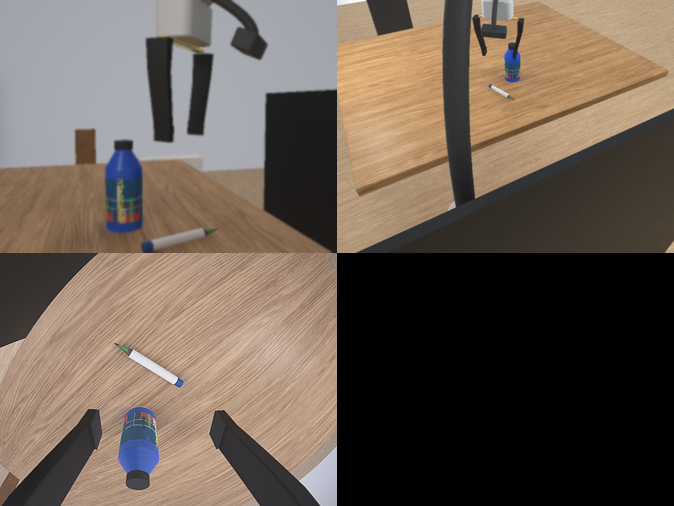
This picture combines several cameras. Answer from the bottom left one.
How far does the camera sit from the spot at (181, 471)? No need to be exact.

About 39 cm.

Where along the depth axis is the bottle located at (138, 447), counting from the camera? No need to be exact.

21 cm.

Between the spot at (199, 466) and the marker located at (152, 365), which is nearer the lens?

The marker located at (152, 365) sits closer.

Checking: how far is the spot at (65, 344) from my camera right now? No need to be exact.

It's 24 cm away.

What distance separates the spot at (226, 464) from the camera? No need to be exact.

It's about 40 cm away.

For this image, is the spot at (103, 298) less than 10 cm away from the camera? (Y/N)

N

